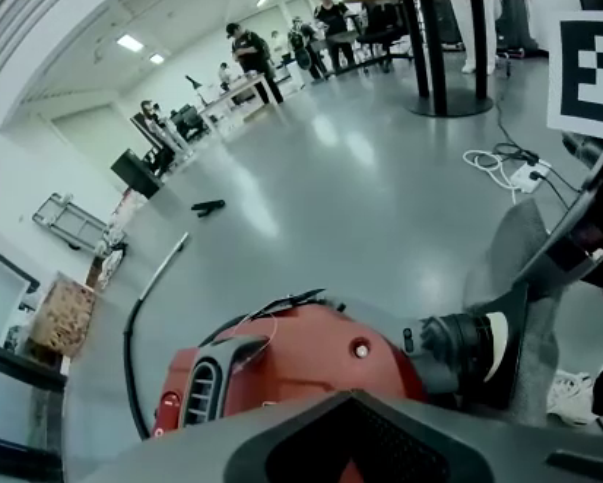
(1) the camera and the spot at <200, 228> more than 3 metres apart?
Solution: No.
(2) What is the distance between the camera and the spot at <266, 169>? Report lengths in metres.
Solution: About 1.550 metres.
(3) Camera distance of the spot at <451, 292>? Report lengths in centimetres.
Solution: About 49.2 centimetres.
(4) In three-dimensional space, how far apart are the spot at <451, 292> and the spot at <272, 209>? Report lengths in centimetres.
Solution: About 91.9 centimetres.
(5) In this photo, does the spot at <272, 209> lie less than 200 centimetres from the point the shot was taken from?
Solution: Yes.
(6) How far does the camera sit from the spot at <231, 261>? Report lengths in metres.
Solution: About 1.042 metres.
